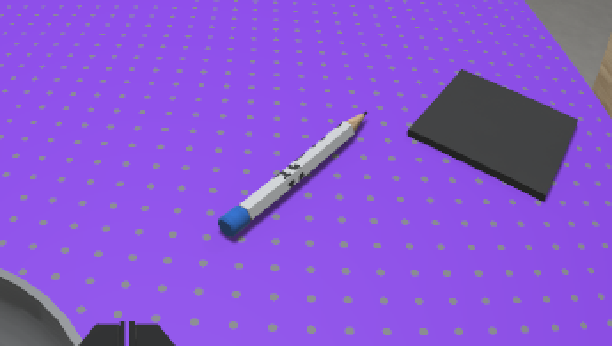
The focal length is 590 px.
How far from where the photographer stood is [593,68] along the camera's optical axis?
1927 millimetres

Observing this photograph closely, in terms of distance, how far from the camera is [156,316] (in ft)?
0.737

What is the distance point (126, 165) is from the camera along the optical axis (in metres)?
0.289

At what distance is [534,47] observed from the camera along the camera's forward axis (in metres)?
0.429

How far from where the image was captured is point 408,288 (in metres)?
0.250

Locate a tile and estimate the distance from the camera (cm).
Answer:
[497, 132], 33.3 cm

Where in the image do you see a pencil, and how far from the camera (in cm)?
(288, 178), 28.0 cm

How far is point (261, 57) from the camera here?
0.380 m

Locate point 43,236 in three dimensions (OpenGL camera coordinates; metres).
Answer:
(-0.116, -0.031, -0.246)

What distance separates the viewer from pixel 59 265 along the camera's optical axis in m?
0.236

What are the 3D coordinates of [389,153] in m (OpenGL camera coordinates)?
(0.045, 0.010, -0.317)

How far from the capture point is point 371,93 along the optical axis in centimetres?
36.0
